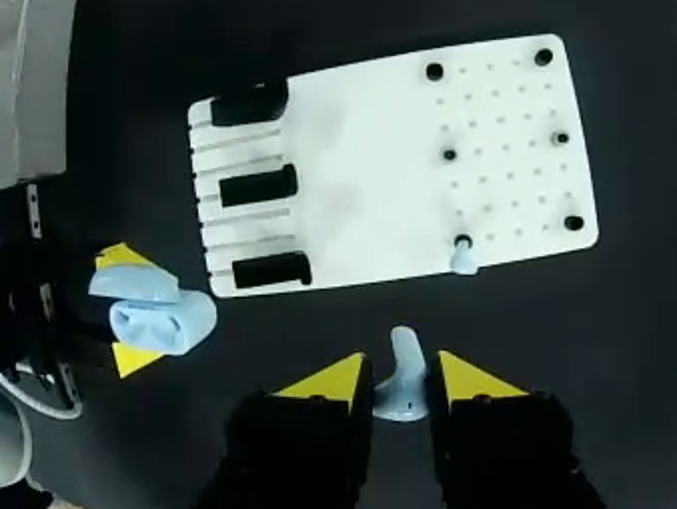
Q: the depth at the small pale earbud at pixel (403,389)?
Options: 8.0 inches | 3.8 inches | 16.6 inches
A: 3.8 inches
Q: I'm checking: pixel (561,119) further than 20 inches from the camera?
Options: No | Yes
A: No
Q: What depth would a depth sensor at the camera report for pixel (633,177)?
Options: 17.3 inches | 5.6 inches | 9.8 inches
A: 9.8 inches
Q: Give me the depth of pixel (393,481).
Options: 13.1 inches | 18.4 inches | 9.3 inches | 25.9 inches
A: 13.1 inches
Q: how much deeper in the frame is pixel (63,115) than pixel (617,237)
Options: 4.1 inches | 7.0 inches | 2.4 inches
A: 4.1 inches
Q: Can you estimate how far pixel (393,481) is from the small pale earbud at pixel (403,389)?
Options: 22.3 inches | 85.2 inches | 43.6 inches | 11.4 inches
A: 11.4 inches
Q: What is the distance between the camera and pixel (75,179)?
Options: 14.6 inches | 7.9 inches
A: 14.6 inches
